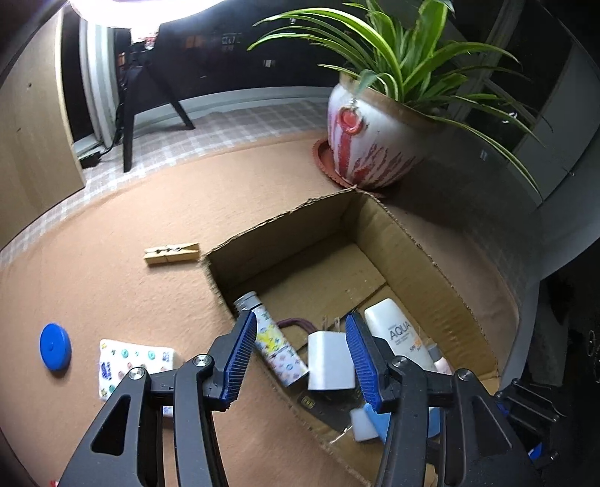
Query: Please determine how far apart the tripod @ column 131, row 105 and the potted spider plant @ column 375, row 139 are. A rough figure will do.
Result: 33 cm.
Query: Determine whether the white AQUA sunscreen tube @ column 399, row 335 is positioned at a distance of less than 8 cm from the camera. Reply YES or NO.
Result: NO.
Query: Given 10 cm, is the spot at column 299, row 335 nearer the camera than that? Reply YES or NO.
Result: NO.
Query: Compute the depth difference, the wooden clothespin @ column 171, row 253 minus the white charger plug @ column 330, row 362. A rough figure will do.
Result: 4 cm.
